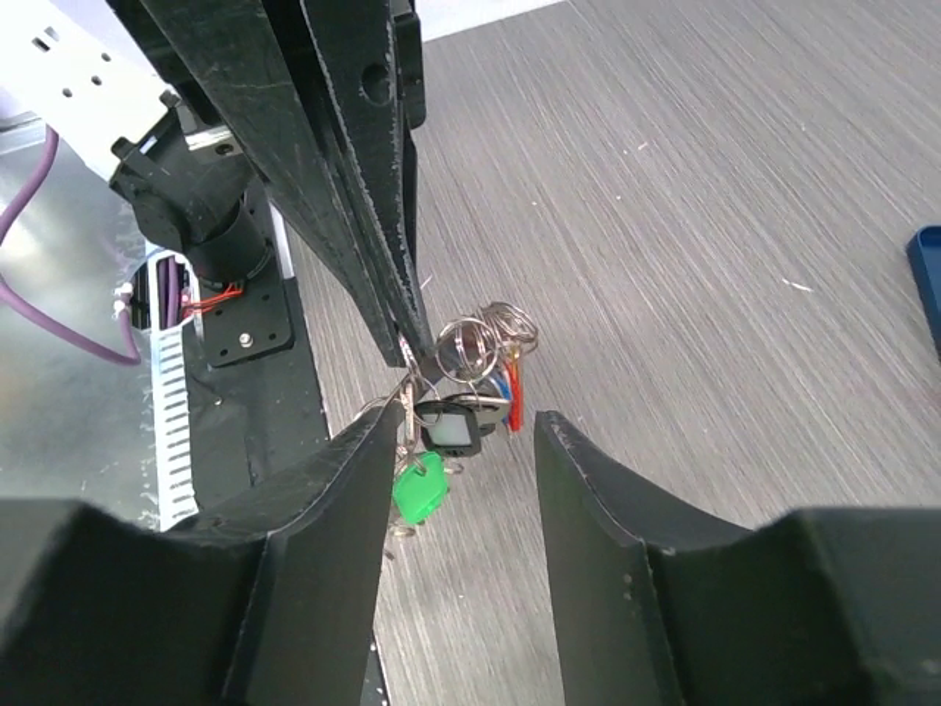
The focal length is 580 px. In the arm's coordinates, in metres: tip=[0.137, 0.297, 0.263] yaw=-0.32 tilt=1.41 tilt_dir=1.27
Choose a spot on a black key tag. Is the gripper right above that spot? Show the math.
Black key tag: at (452, 433)
Going straight down, the gripper lands at: (505, 580)
Error right in the image ≈ -0.006 m
Error up in the image ≈ 0.009 m
Image right, in the arm's axes = (cos(yaw), sin(yaw)) = (cos(-0.32), sin(-0.32)) = (0.949, -0.315)
Image up, in the arm's axes = (-sin(yaw), cos(yaw)) = (0.315, 0.949)
Move = error right × image right + error up × image up = -0.006 × (0.949, -0.315) + 0.009 × (0.315, 0.949) = (-0.003, 0.010) m
Goal = tip + move = (0.137, 0.297) + (-0.003, 0.010) = (0.134, 0.307) m
Length of the move = √((-0.003)² + 0.010²) = 0.010 m
Lined up (within 0.02 m)? 0.010 < 0.02, so yes
